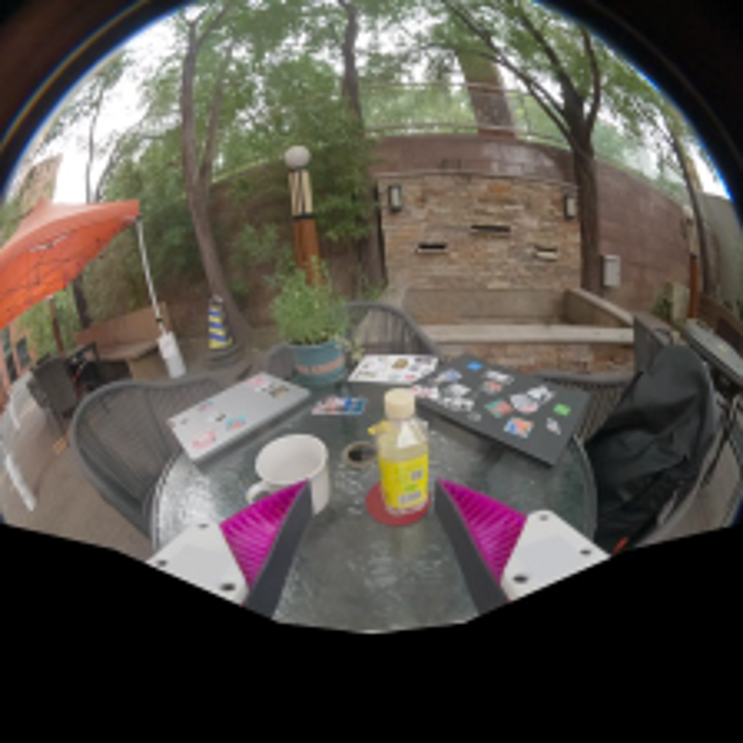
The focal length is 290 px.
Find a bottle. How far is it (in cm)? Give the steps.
Pixel: (403, 436)
Edge pixels: (379, 451), (426, 451)
Apparent size = 426 − 379 = 47 px
Physical size ≈ 5.0 cm
Distance from the camera = focal length × physical size / apparent size = 290 × 5.0 / 47 = 30.9 cm
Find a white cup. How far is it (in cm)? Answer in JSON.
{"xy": [286, 459], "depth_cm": 39.0}
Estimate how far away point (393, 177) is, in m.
2.487
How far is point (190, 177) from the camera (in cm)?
218.3
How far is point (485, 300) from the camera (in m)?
2.858
